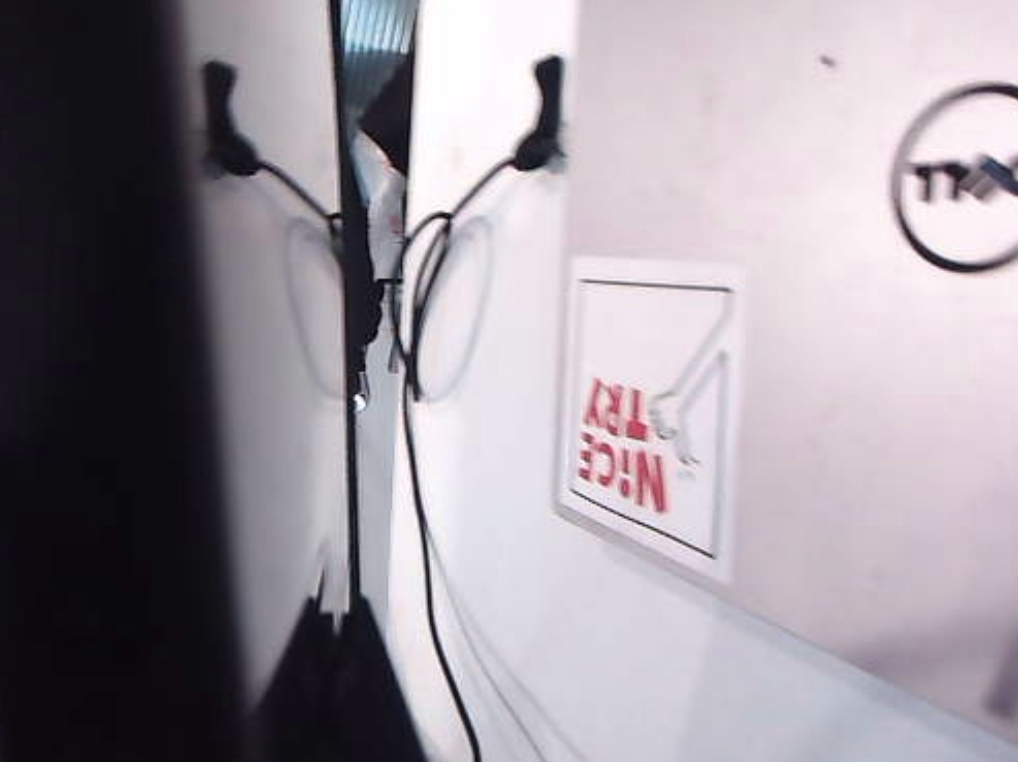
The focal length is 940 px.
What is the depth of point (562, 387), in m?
0.346
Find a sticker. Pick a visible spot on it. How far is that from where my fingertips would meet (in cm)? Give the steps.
Where the fingertips would meet: pixel (306, 641), depth ≈ 9.6 cm
Sticker: pixel (651, 393), depth ≈ 29.6 cm
Forward = object depth - fingertip depth = 29.6 - 9.6 = 20.0 cm
Right of the fingertips ≈ 9.0 cm
Down from the fingertips ≈ 0.0 cm
Total distance = sqrt(forward^2 + right^2 + down^2) = sqrt(20.0^2 + 9.0^2 + 0.0^2) = 21.9 cm
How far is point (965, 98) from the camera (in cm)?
20.0
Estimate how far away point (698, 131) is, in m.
0.279
